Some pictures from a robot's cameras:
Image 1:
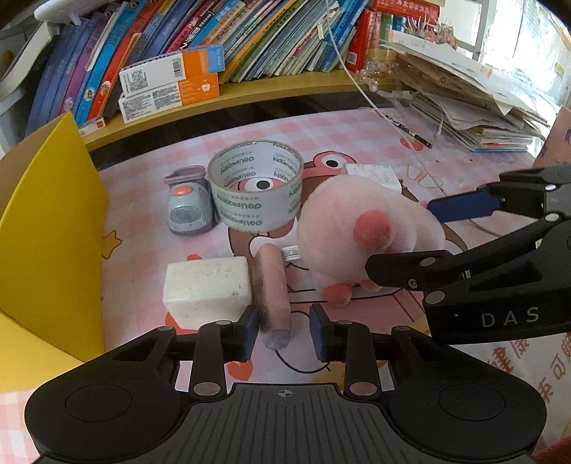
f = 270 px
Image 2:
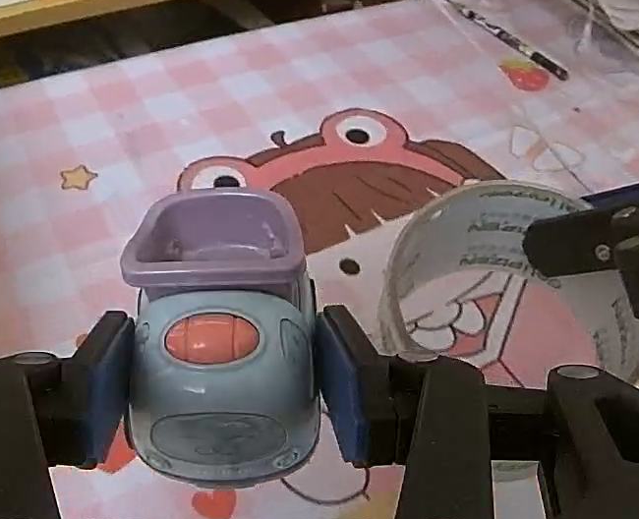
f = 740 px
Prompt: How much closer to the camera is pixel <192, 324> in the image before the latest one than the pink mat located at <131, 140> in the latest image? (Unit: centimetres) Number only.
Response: 24.2

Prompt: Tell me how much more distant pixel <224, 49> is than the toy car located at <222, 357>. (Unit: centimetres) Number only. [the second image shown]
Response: 35.0

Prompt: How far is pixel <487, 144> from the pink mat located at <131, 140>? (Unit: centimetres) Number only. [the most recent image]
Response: 21.0

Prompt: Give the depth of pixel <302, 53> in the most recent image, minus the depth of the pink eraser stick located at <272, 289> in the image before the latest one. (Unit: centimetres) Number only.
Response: 31.9

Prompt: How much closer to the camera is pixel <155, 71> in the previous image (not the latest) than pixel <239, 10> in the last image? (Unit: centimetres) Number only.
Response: 39.0

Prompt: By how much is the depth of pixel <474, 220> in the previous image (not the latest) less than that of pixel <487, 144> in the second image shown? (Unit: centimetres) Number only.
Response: 18.5

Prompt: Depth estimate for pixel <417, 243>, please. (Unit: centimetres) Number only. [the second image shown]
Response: 21.8

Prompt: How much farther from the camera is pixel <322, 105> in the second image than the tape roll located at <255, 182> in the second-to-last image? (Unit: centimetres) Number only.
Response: 17.1

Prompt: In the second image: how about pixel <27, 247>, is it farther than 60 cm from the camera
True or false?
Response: False

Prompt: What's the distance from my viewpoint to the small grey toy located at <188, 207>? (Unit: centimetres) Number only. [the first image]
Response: 20.1

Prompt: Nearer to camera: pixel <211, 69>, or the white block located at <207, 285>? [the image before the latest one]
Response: white block located at <207, 285>

